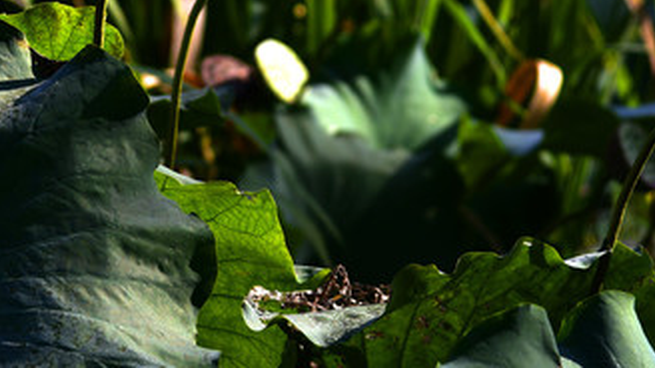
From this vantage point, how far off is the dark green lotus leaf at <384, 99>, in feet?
7.6 feet
